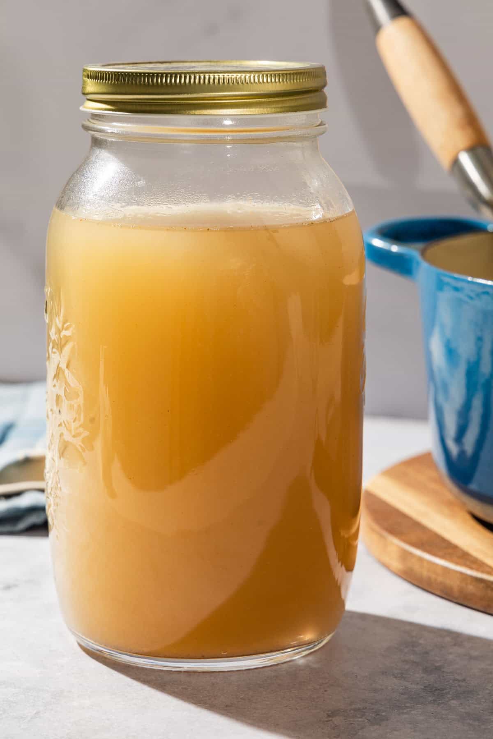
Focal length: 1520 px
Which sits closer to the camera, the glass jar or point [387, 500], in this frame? The glass jar.
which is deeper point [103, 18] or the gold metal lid Point [103, 18].
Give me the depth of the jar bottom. 59.4cm.
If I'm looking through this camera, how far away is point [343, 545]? 61.6cm.
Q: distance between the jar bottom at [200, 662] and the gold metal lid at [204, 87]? 22.1cm.
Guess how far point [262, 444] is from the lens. 57.3cm.
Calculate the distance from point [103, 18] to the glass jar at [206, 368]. 37.1cm.
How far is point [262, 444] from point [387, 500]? 18.2cm.
